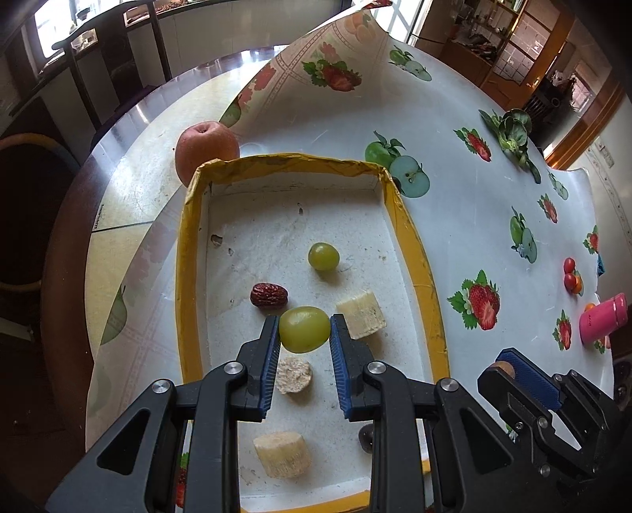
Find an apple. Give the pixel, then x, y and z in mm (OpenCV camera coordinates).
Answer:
(205, 150), at (-88, -99, 193)

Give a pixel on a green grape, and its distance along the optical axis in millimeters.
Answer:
(304, 328), 107 millimeters

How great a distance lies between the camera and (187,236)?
0.539 ft

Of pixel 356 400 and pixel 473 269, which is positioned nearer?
pixel 356 400

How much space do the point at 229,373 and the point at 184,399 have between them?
0.060 feet

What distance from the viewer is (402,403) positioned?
0.058 meters

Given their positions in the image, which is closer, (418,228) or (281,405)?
(281,405)

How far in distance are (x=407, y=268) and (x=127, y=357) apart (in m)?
0.263

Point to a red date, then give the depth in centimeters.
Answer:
(269,295), 18.5 centimeters

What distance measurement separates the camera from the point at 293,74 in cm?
26.6

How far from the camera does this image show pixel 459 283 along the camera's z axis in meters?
0.233

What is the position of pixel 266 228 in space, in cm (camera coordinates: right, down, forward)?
(-3.5, -2.9, 22.3)

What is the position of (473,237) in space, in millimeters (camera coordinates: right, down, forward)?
(219, -28, 258)

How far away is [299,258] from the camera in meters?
0.218

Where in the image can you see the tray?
[415, 253]

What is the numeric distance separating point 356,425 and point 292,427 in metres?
0.053

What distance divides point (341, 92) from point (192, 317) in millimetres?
335

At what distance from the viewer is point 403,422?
0.050 m

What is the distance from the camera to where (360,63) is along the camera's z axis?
29.5 cm

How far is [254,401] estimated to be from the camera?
6.6 centimetres

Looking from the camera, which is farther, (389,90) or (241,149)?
(389,90)
